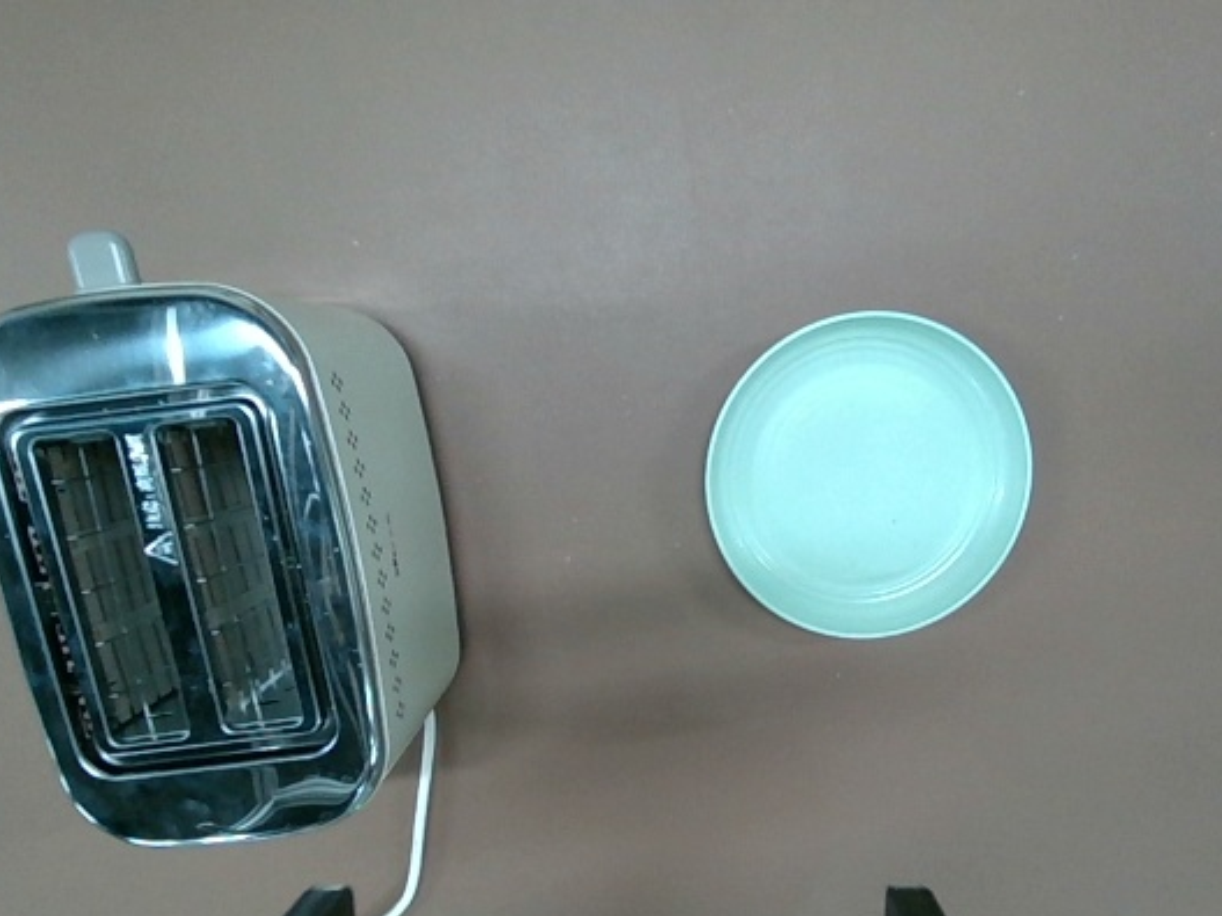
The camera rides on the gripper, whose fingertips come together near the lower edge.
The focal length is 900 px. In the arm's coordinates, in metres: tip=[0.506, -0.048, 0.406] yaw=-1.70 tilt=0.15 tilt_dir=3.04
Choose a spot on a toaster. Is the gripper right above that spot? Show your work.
Toaster: at (205, 488)
Going straight down, the gripper lands at: (659, 508)
Error right in the image ≈ -0.196 m
Error up in the image ≈ 0.044 m
Image right, in the arm's axes = (cos(yaw), sin(yaw)) = (cos(-1.70), sin(-1.70)) = (-0.129, -0.992)
Image up, in the arm's axes = (-sin(yaw), cos(yaw)) = (0.992, -0.129)
Move = error right × image right + error up × image up = -0.196 × (-0.129, -0.992) + 0.044 × (0.992, -0.129) = (0.069, 0.189) m
New position = tip + move = (0.506, -0.048) + (0.069, 0.189) = (0.575, 0.141) m
Length of the move = √(0.069² + 0.189²) = 0.201 m
Lined up (within 0.02 m)? 0.201 ≥ 0.02, so no
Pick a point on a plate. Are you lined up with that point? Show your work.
Plate: at (870, 451)
Going straight down, the gripper lands at: (659, 508)
Error right in the image ≈ 0.132 m
Error up in the image ≈ 0.034 m
Image right, in the arm's axes = (cos(yaw), sin(yaw)) = (cos(-1.70), sin(-1.70)) = (-0.129, -0.992)
Image up, in the arm's axes = (-sin(yaw), cos(yaw)) = (0.992, -0.129)
Move = error right × image right + error up × image up = 0.132 × (-0.129, -0.992) + 0.034 × (0.992, -0.129) = (0.017, -0.135) m
New position = tip + move = (0.506, -0.048) + (0.017, -0.135) = (0.523, -0.183) m
Length of the move = √(0.017² + (-0.135)²) = 0.136 m
Lined up (within 0.02 m)? 0.136 ≥ 0.02, so no
